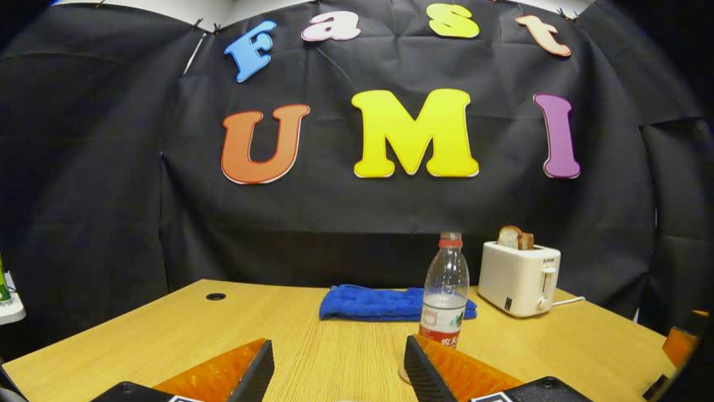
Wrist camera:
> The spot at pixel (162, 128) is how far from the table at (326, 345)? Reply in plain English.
The distance separating the table at (326, 345) and the spot at pixel (162, 128) is roughly 96.6 centimeters.
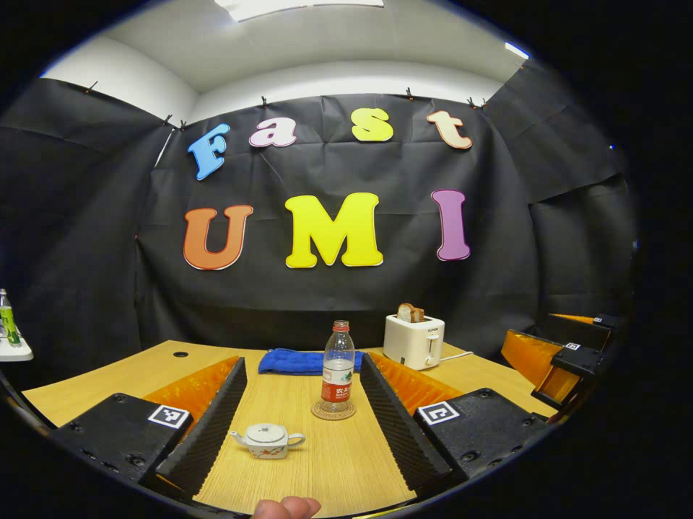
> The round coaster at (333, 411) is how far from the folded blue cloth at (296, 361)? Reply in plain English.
The distance separating the folded blue cloth at (296, 361) and the round coaster at (333, 411) is roughly 26.5 centimeters.
